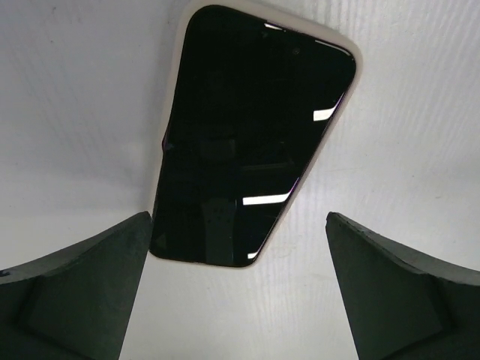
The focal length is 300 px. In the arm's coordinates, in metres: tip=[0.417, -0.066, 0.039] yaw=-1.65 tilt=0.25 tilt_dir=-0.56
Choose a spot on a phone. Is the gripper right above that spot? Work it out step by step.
Phone: pixel (262, 85)
Where the gripper would land: (234, 194)
Error right in the picture ≈ 0.012 m
Error up in the picture ≈ 0.061 m
Picture right, in the arm's axes = (cos(yaw), sin(yaw)) = (cos(-1.65), sin(-1.65)) = (-0.079, -0.997)
Picture up, in the arm's axes = (-sin(yaw), cos(yaw)) = (0.997, -0.079)
Move = error right × picture right + error up × picture up = 0.012 × (-0.079, -0.997) + 0.061 × (0.997, -0.079) = (0.060, -0.017) m
New position = tip + move = (0.417, -0.066) + (0.060, -0.017) = (0.477, -0.083) m
Length of the move = √(0.060² + (-0.017)²) = 0.062 m
Lined up (within 0.02 m)? 0.062 ≥ 0.02, so no
